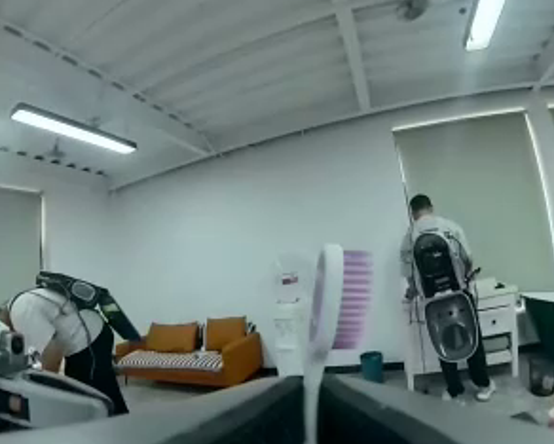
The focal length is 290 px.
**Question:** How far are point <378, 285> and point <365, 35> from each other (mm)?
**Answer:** roughly 2216mm

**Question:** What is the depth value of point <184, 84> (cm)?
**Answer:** roughly 229.1cm

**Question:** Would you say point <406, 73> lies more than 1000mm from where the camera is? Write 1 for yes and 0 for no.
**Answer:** 1

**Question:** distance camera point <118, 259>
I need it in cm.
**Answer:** roughly 387.4cm

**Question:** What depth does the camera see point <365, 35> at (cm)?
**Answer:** roughly 188.6cm

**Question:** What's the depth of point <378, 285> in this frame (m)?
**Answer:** roughly 2.653m

